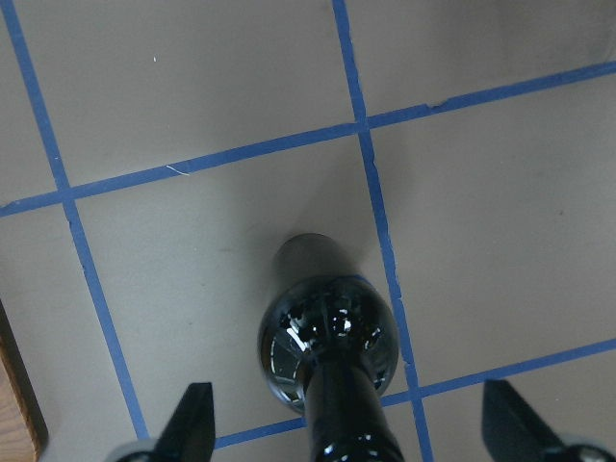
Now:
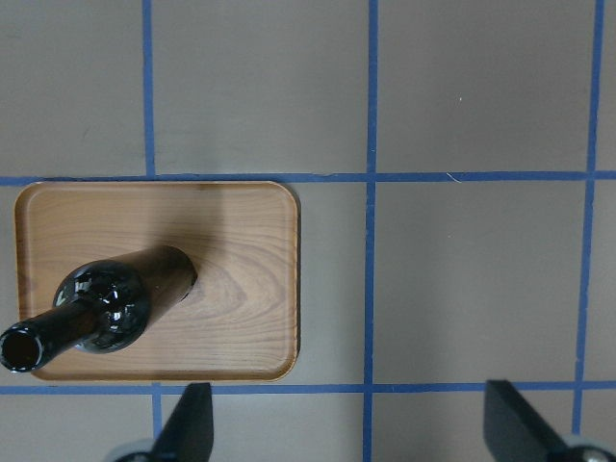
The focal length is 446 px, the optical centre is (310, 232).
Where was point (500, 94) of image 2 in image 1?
[209, 40]
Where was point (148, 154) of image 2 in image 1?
out of view
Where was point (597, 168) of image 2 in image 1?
[369, 114]
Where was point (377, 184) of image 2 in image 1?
[78, 202]
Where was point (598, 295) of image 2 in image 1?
[411, 278]
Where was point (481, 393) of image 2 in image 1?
[294, 431]
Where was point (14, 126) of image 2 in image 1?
out of view
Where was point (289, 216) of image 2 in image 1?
out of view
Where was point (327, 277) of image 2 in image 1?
[51, 338]
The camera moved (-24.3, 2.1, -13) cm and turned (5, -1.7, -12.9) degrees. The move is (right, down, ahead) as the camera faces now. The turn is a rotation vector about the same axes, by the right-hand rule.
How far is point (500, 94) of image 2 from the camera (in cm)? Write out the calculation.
Match in image 1: (209, 40)
Lens distortion: small
Without the rotation = (209, 40) rotated by (-5, 1.7, 12.9) degrees = (265, 70)
Disparity in x = 265 - 500 = -235 px
Pixels from centre = 265 - 310 = -45 px
Depth = (focal length * move right - pixels from centre * move ahead) / disparity = (446 * (-24.3) - (-45) * (-13)) / (-235) = (-10837.8 - 585) / (-235) = -11422.8 / (-235) = 48.6 cm
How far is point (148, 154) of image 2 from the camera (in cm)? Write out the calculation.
Match in image 1: out of view, so can't triangulate
Depth by eye: about 49.1 cm
